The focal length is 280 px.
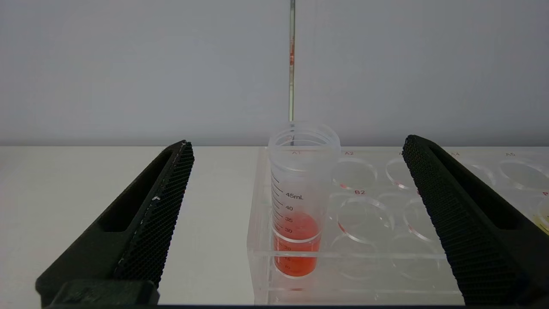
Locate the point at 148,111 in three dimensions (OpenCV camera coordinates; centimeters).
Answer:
(-13.7, -5.0, 29.9)

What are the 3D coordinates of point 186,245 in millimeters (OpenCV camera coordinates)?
(-71, 69, 220)

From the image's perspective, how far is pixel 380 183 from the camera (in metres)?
0.260

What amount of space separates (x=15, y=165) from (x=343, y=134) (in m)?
0.360

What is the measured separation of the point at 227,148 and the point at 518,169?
11.88 inches

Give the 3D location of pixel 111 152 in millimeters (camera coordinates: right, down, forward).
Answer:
(-186, -7, 313)

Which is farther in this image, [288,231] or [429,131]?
[429,131]

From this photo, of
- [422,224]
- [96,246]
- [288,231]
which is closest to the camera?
[96,246]

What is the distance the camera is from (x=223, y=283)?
0.195 metres

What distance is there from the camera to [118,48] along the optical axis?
0.257m

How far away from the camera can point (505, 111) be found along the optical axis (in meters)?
0.298

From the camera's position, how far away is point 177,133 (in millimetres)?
316

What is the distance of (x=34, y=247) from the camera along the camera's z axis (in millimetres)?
220

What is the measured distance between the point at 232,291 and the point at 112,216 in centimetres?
13.3

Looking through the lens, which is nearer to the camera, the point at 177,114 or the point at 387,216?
the point at 387,216

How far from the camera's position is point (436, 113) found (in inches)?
11.77

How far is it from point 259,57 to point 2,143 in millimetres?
326

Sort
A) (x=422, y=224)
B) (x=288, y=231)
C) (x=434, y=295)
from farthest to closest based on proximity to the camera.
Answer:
(x=422, y=224), (x=434, y=295), (x=288, y=231)

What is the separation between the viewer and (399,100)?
289 mm

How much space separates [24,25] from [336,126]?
30.6 centimetres

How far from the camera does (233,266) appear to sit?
205 millimetres

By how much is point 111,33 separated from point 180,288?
0.225 m

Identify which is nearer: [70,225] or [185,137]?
[70,225]
